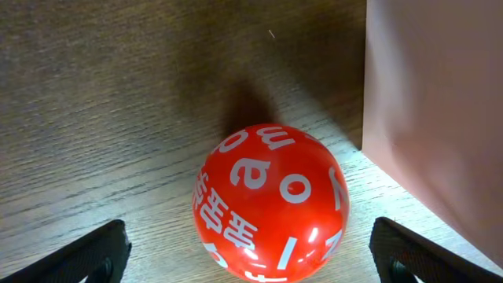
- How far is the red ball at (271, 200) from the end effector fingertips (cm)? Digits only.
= 2
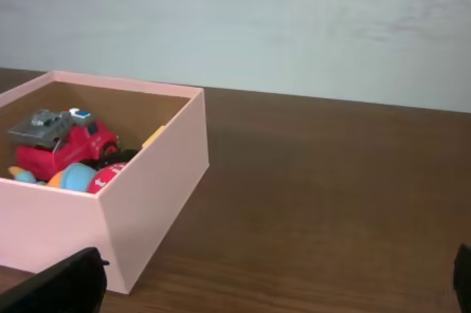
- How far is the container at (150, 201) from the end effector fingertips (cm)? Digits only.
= 22
